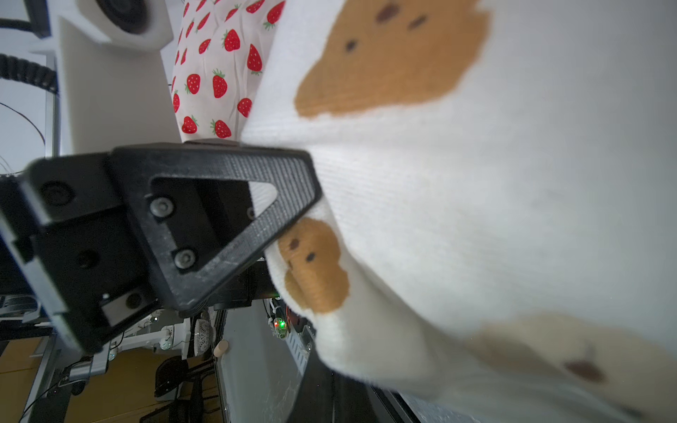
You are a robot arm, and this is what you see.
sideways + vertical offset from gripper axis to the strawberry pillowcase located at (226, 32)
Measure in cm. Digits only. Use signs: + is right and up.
(-9.2, 12.4)
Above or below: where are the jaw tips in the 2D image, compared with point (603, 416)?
above
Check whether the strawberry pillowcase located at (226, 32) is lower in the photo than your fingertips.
no
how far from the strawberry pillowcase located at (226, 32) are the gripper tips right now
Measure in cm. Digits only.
23.9
